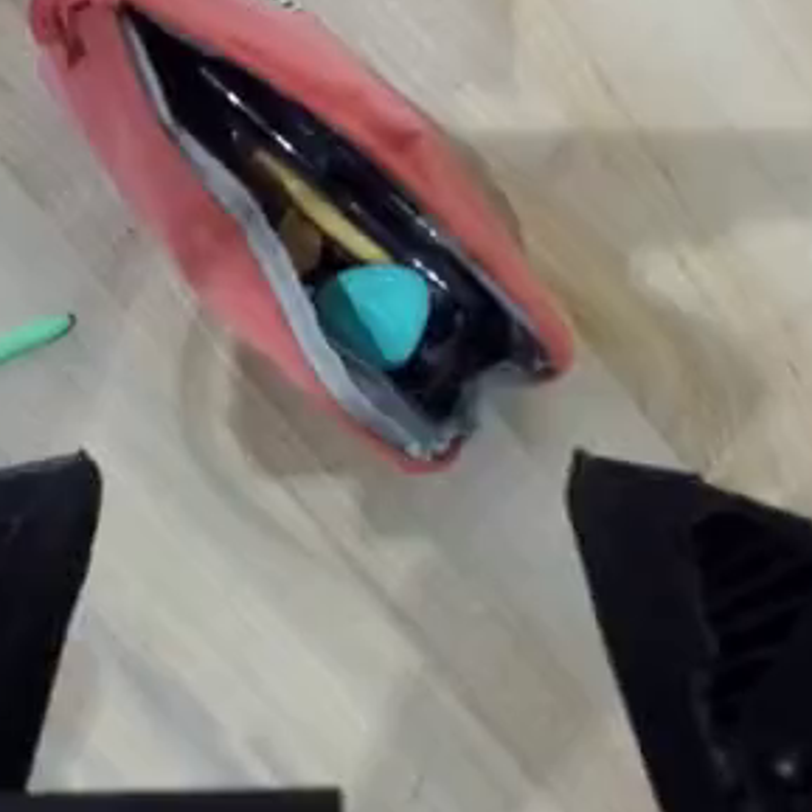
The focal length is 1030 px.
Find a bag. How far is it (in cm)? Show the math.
Position in the image: (220, 203)
Opposite edges: (175, 257), (384, 78)
Size in the image = sqrt((384 - 175)^2 + (257 - 78)^2) = 275 px
Physical size: about 8.9 cm
Depth = focal length * physical size / size in the image = 1030 * 8.9 / 275 = 33.3 cm
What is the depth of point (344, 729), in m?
0.460
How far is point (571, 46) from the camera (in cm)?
38.6
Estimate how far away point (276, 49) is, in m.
0.310
